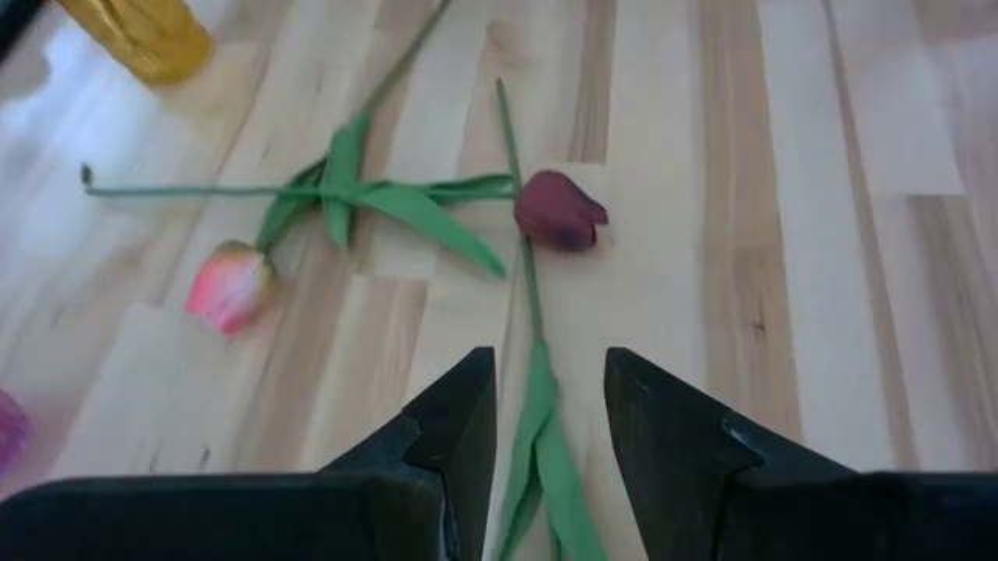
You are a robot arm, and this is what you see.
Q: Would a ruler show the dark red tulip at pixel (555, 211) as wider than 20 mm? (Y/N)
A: Y.
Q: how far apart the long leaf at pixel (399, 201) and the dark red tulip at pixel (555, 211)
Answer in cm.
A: About 8.7 cm.
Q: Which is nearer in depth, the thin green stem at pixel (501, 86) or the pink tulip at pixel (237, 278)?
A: The pink tulip.
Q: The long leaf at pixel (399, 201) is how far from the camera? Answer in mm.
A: About 275 mm.
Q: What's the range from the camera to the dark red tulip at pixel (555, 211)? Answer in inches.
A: About 9.7 in.
